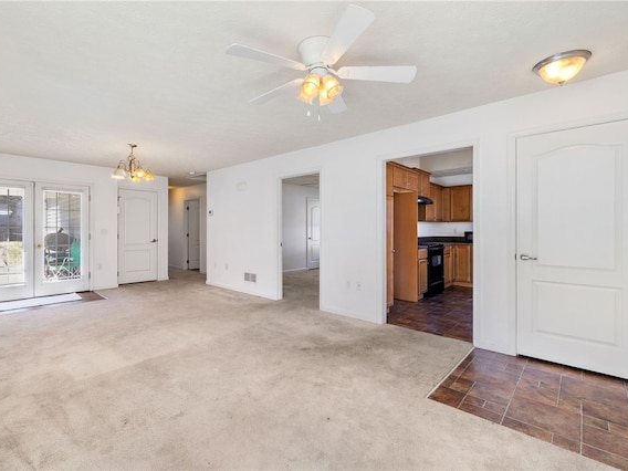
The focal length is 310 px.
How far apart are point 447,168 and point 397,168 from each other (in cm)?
175

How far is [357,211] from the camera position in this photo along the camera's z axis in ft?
14.3

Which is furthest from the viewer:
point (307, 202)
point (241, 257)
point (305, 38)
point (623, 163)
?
point (307, 202)

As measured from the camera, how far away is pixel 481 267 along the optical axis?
3.34 m

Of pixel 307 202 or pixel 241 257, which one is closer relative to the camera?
pixel 241 257

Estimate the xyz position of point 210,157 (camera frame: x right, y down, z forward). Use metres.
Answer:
(-1.87, -1.40, 5.44)

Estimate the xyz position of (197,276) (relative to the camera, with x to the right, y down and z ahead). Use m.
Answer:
(-3.11, 1.10, 8.04)

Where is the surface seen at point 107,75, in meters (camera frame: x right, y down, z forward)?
(-1.72, -1.33, 2.50)

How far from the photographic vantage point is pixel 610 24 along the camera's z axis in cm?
203

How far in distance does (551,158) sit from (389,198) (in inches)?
84.7

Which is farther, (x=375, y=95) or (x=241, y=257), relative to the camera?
(x=241, y=257)

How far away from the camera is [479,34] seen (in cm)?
209

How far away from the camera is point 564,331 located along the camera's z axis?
9.61ft

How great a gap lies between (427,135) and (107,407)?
4025 mm

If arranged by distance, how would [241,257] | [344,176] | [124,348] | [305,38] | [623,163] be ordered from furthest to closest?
[241,257] > [344,176] > [124,348] > [623,163] > [305,38]

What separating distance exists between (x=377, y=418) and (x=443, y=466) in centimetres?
48

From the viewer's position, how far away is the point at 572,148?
9.40 ft

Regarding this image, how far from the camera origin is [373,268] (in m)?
4.21

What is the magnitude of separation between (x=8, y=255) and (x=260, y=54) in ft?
20.6

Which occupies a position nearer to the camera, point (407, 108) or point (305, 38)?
point (305, 38)

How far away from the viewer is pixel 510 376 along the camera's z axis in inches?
107

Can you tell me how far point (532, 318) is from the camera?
3.07 m

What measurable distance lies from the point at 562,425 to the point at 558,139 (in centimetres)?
237
